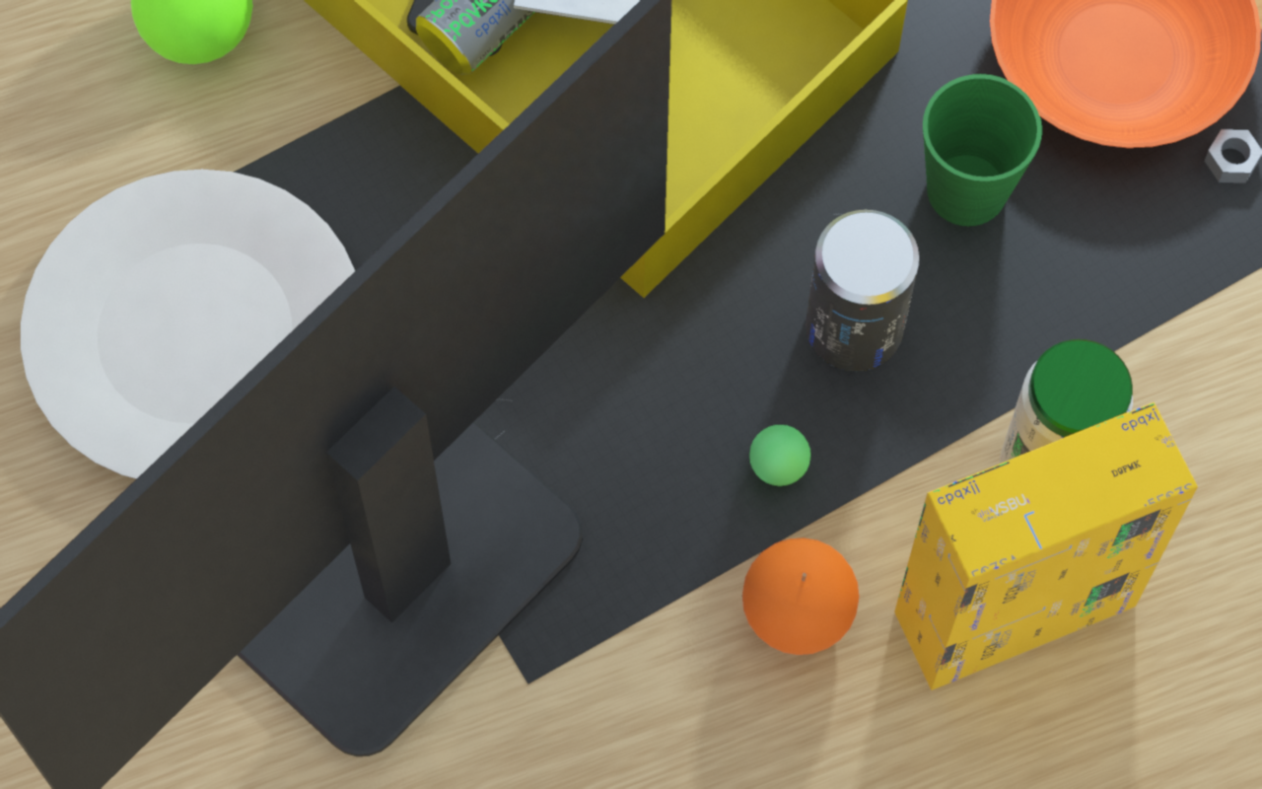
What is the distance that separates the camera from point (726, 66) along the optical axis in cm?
211.5

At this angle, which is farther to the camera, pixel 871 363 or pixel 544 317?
pixel 871 363

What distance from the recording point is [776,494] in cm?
200.2

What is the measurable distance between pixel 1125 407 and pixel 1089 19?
37.9 cm

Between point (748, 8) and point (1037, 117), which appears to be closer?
point (1037, 117)

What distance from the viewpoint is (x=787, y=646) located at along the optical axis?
1922mm

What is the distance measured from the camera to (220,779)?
1.932m

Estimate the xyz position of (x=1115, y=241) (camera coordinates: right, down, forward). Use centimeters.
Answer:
(33.1, -10.5, 207.0)

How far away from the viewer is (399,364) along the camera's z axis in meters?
1.715

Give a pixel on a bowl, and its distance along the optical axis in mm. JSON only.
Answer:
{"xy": [1128, 63], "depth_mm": 2116}

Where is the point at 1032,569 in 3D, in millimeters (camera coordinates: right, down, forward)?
(236, 103, 1777)

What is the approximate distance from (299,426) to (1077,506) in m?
0.453

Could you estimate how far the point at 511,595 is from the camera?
1.966m

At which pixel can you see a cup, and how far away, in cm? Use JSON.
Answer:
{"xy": [977, 145], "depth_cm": 207.7}

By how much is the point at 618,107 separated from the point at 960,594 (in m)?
0.348

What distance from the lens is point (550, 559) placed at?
1975mm

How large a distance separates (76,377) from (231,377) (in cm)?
10.3

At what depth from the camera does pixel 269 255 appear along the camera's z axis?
2.058 meters
